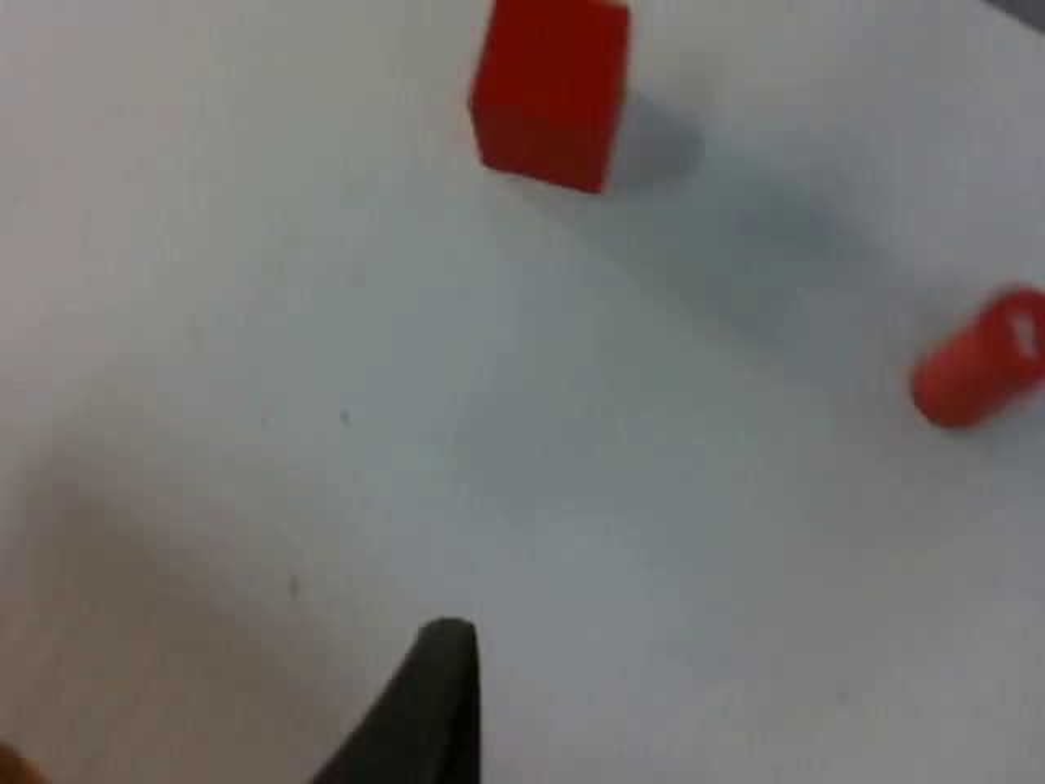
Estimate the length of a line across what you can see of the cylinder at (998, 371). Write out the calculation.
Actual size: about 2.8 cm
Edge pixels: (961, 327), (1019, 396)
Size in pixels = sqrt((1019 - 961)^2 + (396 - 327)^2) = 90 px
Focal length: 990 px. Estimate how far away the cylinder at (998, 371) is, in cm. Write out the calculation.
Depth = focal length * actual size / size in pixels = 990 * 2.8 / 90 = 30.8 cm
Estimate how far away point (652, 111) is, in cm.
39.6
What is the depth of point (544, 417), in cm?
36.7
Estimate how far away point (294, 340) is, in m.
0.379
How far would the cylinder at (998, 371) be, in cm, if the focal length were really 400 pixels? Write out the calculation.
Depth = focal length * actual size / size in pixels = 400 * 2.8 / 90 = 12.4 cm
